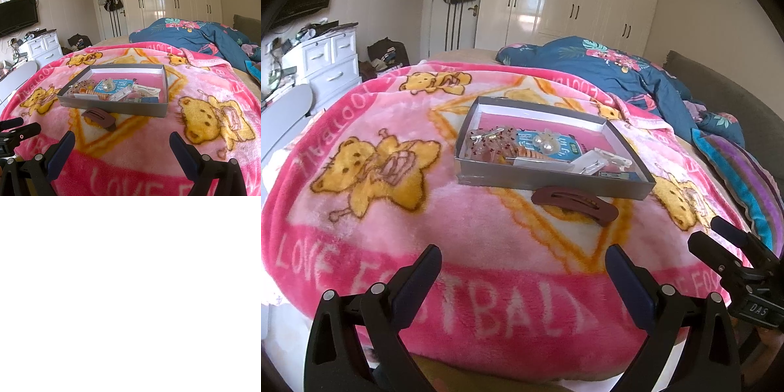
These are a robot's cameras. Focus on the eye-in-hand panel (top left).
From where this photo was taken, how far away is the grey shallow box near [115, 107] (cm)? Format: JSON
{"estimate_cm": 26.3}
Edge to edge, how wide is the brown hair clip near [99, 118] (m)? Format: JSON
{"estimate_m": 0.033}
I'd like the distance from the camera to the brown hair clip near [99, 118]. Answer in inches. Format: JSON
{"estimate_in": 9.7}
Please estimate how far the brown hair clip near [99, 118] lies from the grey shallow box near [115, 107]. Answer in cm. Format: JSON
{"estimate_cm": 4.4}
